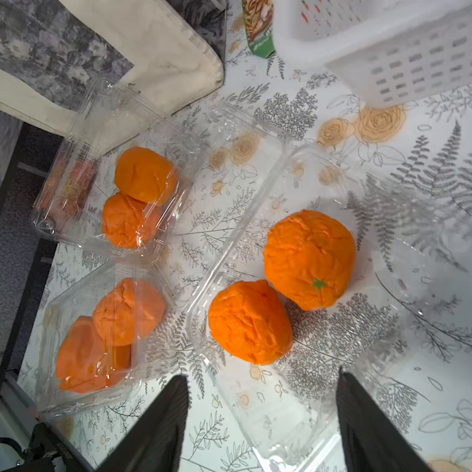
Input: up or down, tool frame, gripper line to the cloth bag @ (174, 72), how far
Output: 11.6 centimeters up
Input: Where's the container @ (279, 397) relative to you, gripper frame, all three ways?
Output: 1.7 centimeters right, 11.7 centimeters down, 7.6 centimeters forward
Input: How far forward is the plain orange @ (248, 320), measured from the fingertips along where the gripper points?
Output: around 7.1 centimeters
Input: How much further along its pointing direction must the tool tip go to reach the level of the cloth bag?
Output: around 37.0 centimeters
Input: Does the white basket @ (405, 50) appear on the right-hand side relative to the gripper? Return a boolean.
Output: true
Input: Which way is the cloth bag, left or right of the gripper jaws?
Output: left
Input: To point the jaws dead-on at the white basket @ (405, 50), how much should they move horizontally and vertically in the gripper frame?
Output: 8.8 centimeters right, 11.2 centimeters up
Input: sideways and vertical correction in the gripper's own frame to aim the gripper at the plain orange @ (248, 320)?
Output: 0.7 centimeters left, 3.5 centimeters down
